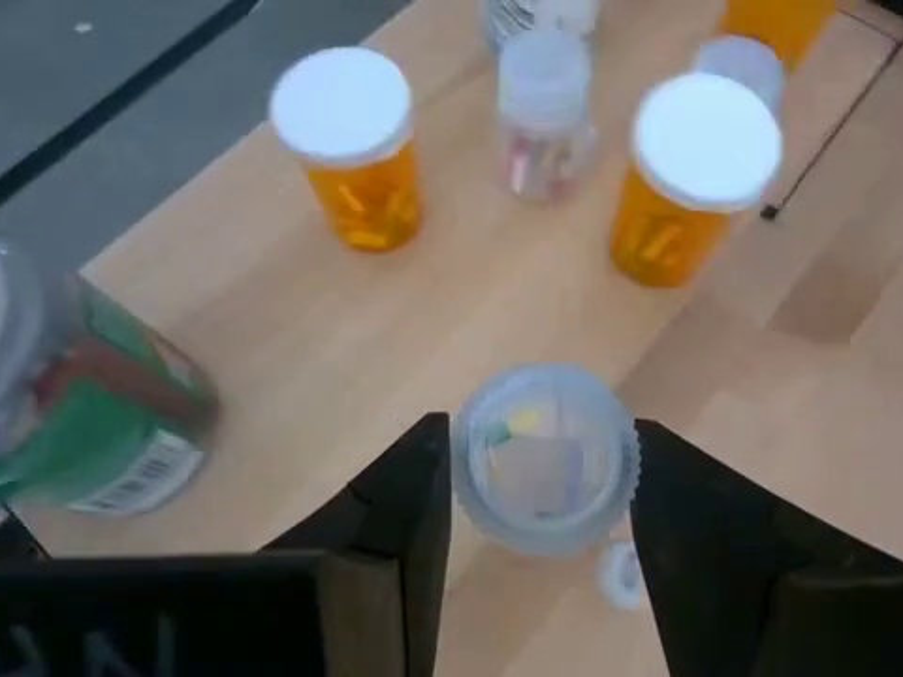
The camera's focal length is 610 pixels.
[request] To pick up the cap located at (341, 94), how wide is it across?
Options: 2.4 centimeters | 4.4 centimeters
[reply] 4.4 centimeters
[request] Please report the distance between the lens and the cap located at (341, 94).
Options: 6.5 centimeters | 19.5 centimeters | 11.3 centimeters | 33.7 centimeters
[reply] 19.5 centimeters
